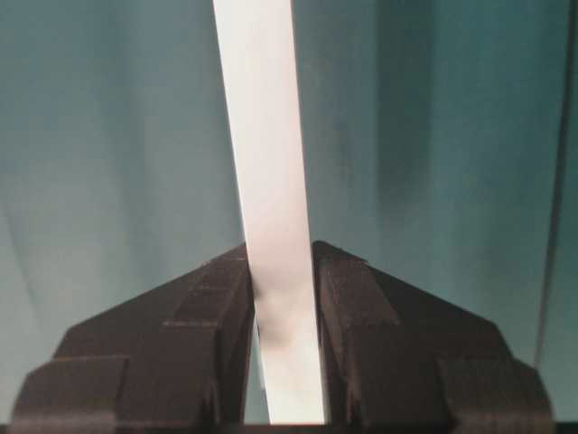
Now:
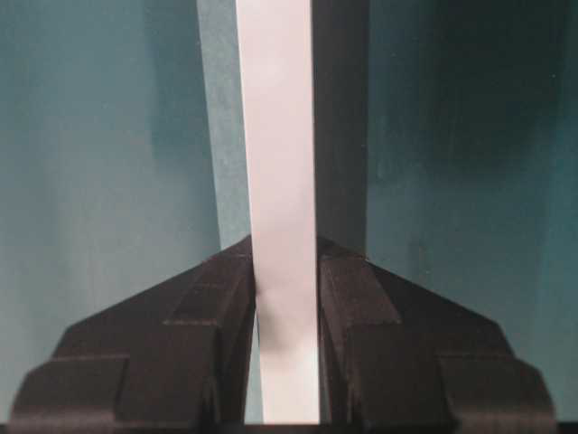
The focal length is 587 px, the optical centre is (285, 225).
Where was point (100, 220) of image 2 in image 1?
[155, 104]
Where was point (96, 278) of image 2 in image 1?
[152, 141]
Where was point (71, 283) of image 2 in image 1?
[138, 145]
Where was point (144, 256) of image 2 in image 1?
[179, 125]
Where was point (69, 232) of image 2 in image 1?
[138, 113]
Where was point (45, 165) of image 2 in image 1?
[125, 73]
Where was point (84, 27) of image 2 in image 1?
out of view
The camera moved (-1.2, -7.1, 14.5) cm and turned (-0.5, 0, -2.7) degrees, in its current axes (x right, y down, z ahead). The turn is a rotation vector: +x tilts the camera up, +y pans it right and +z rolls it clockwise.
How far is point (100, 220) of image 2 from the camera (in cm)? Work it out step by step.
Match in image 1: (155, 104)
Lens distortion: small
Without the rotation = (155, 104) rotated by (0.5, 0, 2.7) degrees = (161, 93)
Disparity in y = 93 − 220 = -127 px
Pixels from centre = 93 − 225 = -132 px
Depth = (focal length × move down − pixels from centre × move ahead) / disparity = (587 × (-7.1) − (-132) × 14.5) / (-127) = (-4167.7 − (-1914)) / (-127) = -2253.7 / (-127) = 17.7 cm
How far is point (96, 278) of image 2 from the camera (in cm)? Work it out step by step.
Match in image 1: (152, 141)
Lens distortion: small
Without the rotation = (152, 141) rotated by (0.5, 0, 2.7) degrees = (156, 130)
Disparity in y = 130 − 278 = -148 px
Pixels from centre = 130 − 225 = -95 px
Depth = (focal length × move down − pixels from centre × move ahead) / disparity = (587 × (-7.1) − (-95) × 14.5) / (-148) = (-4167.7 − (-1377.5)) / (-148) = -2790.2 / (-148) = 18.9 cm
